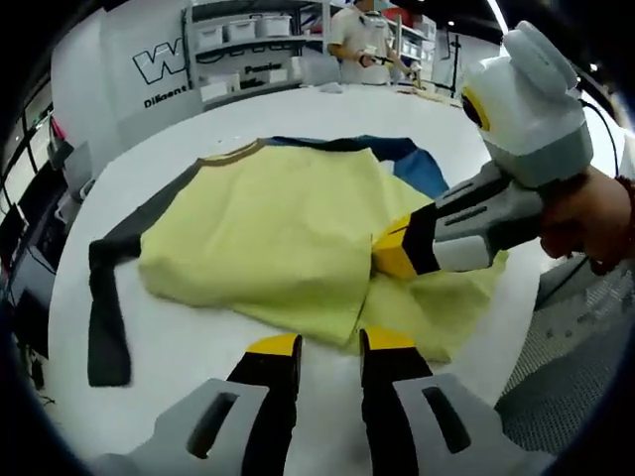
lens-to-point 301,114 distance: 501 mm.
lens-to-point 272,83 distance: 1675 mm.
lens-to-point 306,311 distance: 140 mm.
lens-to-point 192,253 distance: 179 mm.
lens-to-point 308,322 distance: 134 mm.
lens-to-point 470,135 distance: 470 mm.
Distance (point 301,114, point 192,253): 482 mm.
